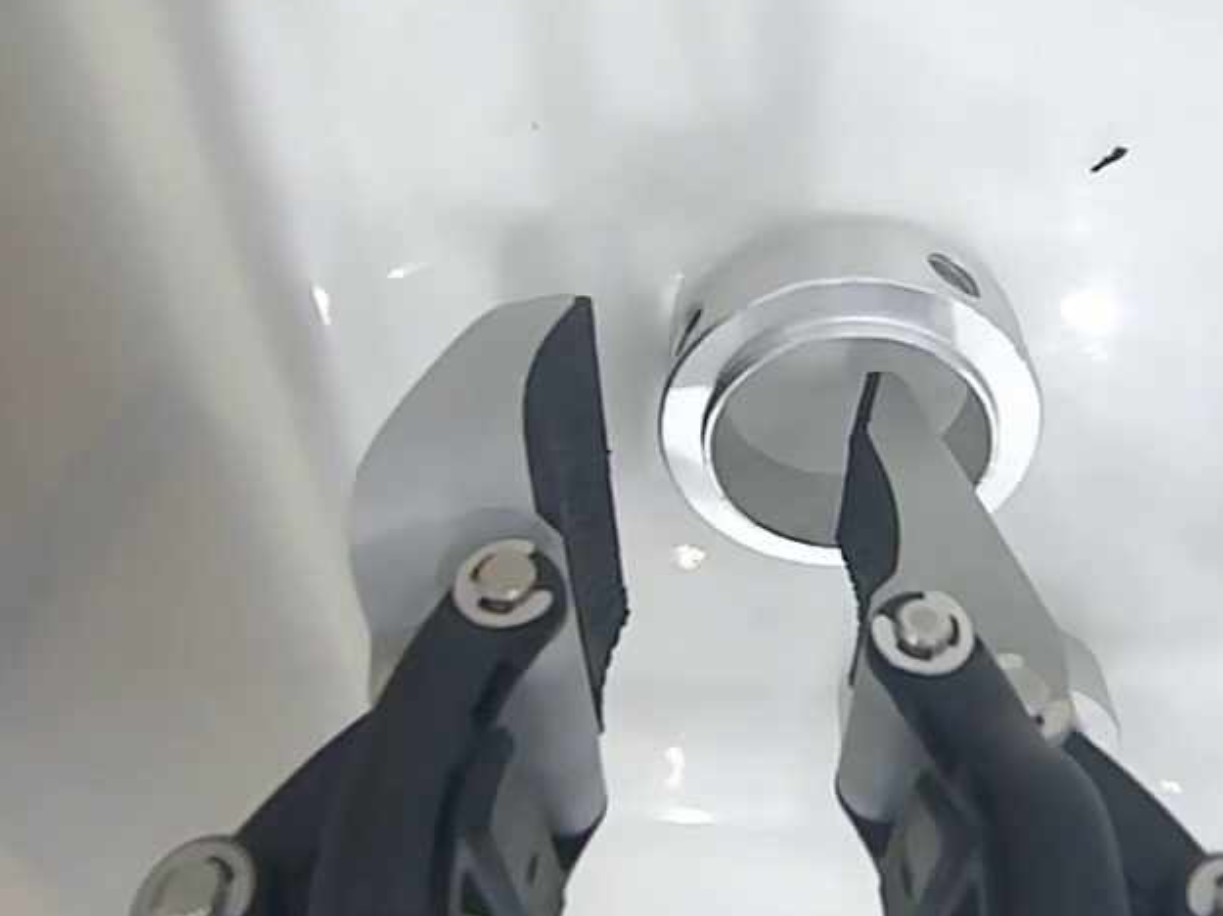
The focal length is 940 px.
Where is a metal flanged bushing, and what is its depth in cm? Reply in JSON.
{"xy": [803, 312], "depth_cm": 11.8}
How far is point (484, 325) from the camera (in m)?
0.12
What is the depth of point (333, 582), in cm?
16.1
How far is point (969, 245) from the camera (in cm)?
12.2
